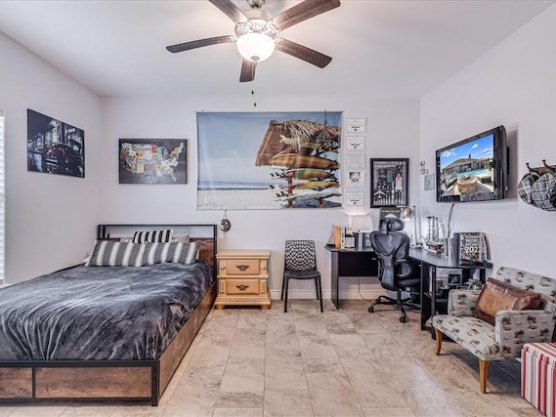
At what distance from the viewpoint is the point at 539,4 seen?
2.38 m

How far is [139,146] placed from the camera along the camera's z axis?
4387 millimetres

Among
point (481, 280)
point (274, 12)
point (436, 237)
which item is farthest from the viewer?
point (436, 237)

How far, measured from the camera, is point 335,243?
4304mm

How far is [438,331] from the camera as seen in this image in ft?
9.24

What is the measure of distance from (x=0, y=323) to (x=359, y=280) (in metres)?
3.83

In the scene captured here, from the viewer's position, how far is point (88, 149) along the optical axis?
4118mm

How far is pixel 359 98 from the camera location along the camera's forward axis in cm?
447

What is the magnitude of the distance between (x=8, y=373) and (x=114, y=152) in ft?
9.95

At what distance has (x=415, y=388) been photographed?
2.32 metres

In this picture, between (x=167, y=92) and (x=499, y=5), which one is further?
(x=167, y=92)

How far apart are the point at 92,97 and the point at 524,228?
194 inches

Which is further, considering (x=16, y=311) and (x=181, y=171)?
(x=181, y=171)

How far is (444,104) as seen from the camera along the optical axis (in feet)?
12.9

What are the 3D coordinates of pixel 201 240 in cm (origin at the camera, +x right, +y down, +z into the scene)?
(-102, 43, 430)

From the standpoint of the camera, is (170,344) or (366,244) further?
(366,244)

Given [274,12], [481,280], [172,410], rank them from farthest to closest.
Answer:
[481,280], [274,12], [172,410]

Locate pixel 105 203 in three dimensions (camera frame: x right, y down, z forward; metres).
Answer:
(-2.37, -0.07, 4.40)

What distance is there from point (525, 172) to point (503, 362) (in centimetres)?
159

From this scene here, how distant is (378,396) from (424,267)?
156 centimetres

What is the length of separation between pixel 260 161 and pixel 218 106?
37.3 inches

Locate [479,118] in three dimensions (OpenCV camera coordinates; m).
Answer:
(2.00, -0.89, 3.25)

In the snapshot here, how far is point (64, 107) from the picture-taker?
11.8 ft
